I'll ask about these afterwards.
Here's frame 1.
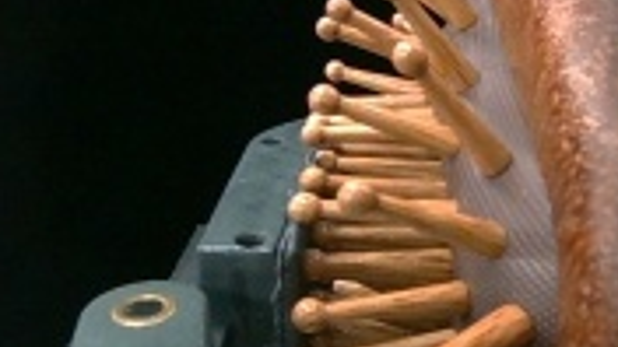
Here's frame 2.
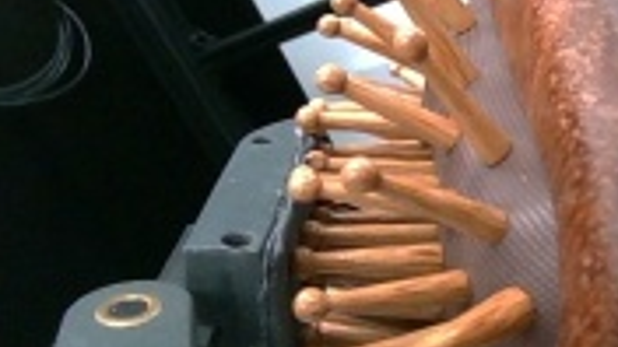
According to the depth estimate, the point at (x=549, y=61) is 3 in from the camera.
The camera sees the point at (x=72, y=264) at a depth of 56 in.
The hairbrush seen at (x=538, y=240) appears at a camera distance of 3 in.
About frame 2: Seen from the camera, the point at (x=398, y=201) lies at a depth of 3 in.
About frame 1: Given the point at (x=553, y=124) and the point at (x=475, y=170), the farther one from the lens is the point at (x=475, y=170).
